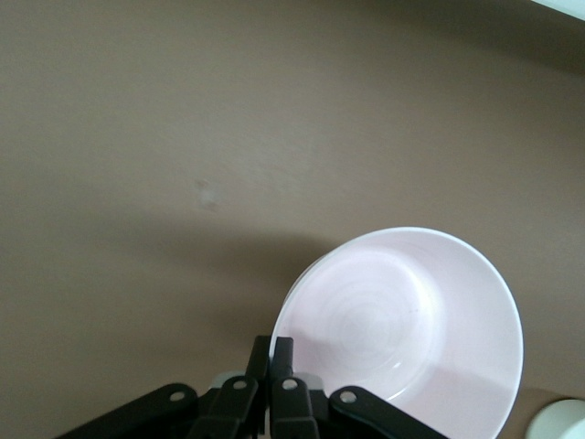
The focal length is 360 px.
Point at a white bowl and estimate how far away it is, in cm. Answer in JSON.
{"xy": [403, 315], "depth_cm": 19.6}
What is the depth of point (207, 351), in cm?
34.9
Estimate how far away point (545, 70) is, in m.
0.35
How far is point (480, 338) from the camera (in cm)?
17.3
